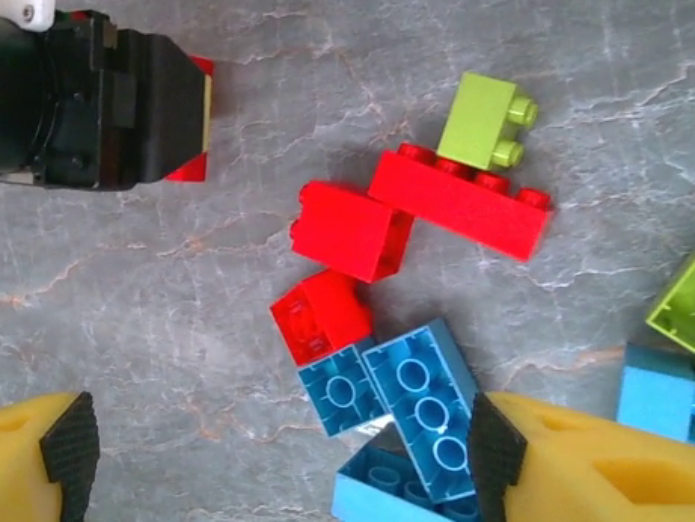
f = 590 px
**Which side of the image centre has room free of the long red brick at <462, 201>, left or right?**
Left.

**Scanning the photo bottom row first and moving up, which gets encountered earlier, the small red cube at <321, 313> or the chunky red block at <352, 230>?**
The small red cube.

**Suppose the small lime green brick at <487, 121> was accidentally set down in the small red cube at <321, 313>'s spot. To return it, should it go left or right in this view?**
Right.

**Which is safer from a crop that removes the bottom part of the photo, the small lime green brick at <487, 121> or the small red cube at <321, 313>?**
The small lime green brick.

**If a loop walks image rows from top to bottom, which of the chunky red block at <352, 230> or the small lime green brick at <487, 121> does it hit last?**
The chunky red block.

